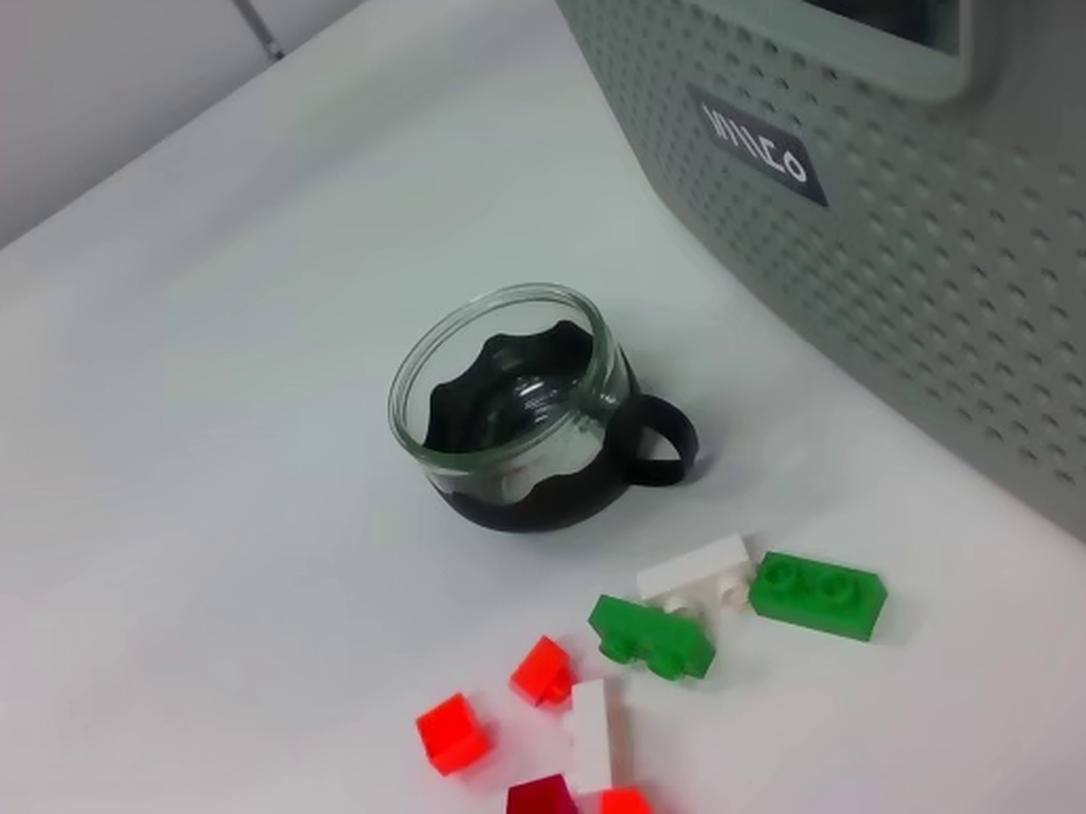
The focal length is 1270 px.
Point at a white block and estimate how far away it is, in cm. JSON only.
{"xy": [703, 580], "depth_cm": 35.2}
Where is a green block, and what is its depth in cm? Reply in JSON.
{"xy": [810, 593], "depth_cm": 33.7}
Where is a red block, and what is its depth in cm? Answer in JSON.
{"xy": [450, 730], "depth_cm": 35.7}
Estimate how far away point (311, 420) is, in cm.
50.4
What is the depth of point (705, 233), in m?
0.432
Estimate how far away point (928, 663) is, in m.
0.319
